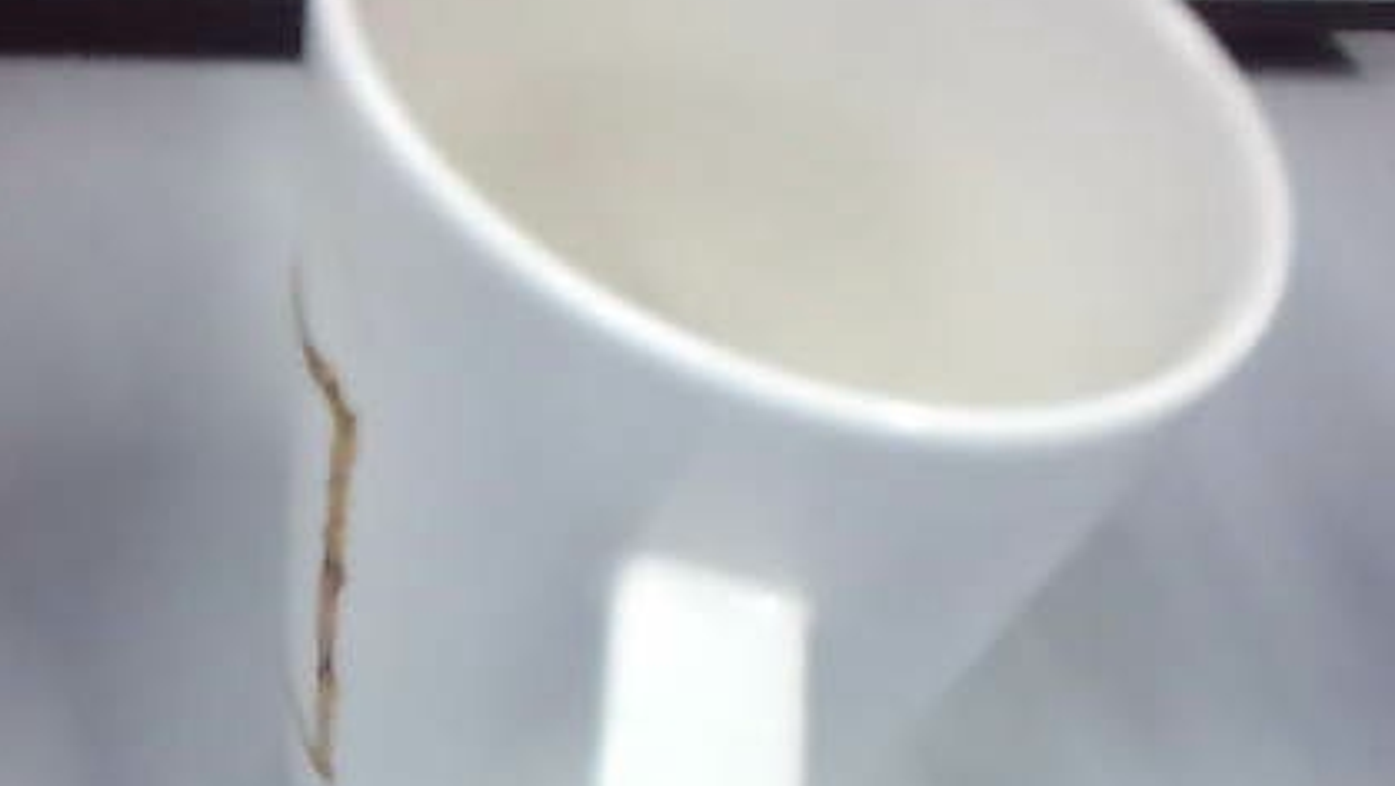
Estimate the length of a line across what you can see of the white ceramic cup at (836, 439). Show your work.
Physical span ≈ 7.3 cm
Opposite edges: (300, 433), (1146, 444)
Span in pixels = √((1146 - 300)² + (444 - 433)²) = 846 px
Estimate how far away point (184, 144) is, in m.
0.271
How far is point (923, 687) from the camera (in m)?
0.142
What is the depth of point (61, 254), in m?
0.249
